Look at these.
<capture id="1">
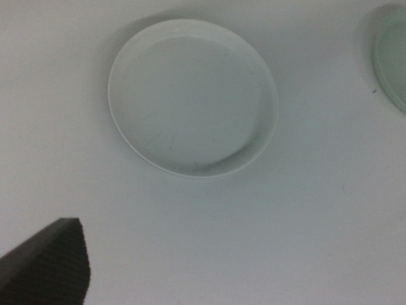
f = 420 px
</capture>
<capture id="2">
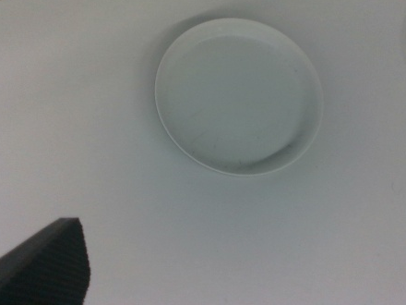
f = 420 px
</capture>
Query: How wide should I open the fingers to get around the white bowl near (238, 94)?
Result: 18.7 cm.
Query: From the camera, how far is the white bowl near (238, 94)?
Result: 47.9 cm.
